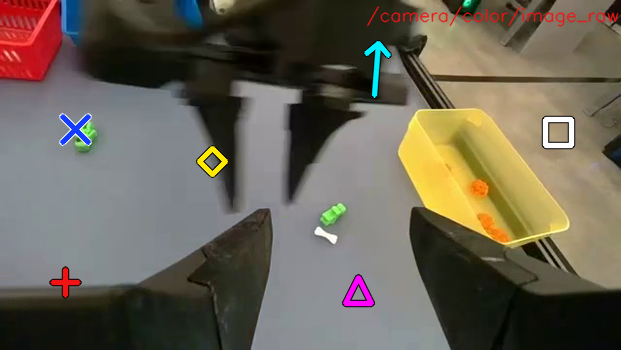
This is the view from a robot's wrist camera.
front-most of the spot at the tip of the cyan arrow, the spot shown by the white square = spot at the tip of the cyan arrow
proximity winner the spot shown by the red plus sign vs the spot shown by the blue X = spot shown by the red plus sign
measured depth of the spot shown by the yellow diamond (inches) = 14.1
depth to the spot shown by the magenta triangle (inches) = 12.4
